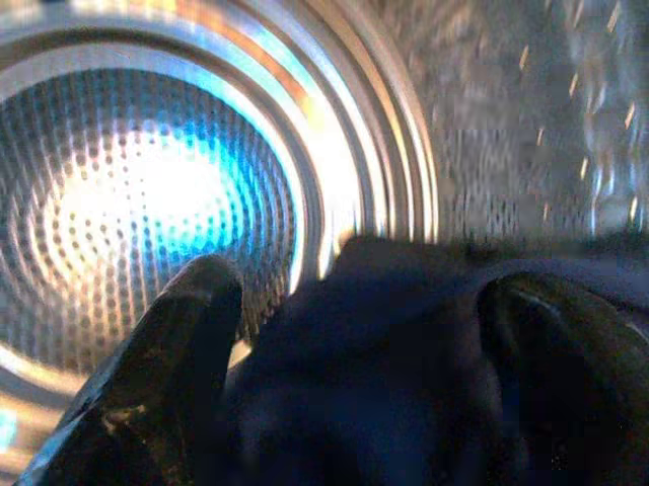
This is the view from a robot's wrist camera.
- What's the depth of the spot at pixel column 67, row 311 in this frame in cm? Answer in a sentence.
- In camera coordinates, the spot at pixel column 67, row 311 has a depth of 38.4 cm.
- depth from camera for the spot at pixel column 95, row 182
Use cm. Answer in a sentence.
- The spot at pixel column 95, row 182 sits 38.5 cm from the camera.
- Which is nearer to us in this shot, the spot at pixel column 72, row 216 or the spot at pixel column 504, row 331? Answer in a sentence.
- Weighing the spot at pixel column 72, row 216 against the spot at pixel column 504, row 331 for camera distance, the nearer is the spot at pixel column 504, row 331.
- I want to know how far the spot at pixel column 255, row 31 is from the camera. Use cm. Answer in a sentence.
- Relative to the camera, the spot at pixel column 255, row 31 sits at a depth of 39.5 cm.
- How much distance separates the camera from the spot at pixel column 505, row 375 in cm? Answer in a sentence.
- Seen from the camera, the spot at pixel column 505, row 375 lies at a depth of 9.0 cm.
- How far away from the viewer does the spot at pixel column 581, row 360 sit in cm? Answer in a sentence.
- Seen from the camera, the spot at pixel column 581, row 360 lies at a depth of 6.9 cm.
